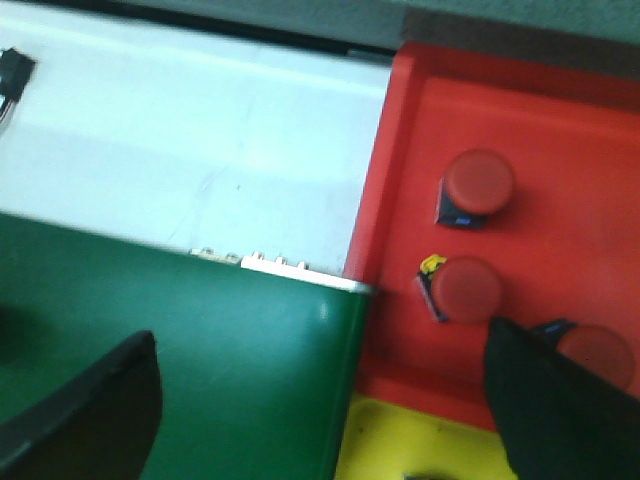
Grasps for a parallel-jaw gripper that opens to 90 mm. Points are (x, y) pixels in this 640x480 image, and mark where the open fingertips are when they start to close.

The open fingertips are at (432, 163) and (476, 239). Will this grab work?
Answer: Yes

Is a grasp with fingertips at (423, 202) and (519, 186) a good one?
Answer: Yes

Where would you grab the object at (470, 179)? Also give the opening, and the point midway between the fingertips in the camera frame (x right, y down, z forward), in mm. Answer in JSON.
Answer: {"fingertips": [[431, 161], [510, 224]], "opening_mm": 61, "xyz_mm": [94, -22, 302]}

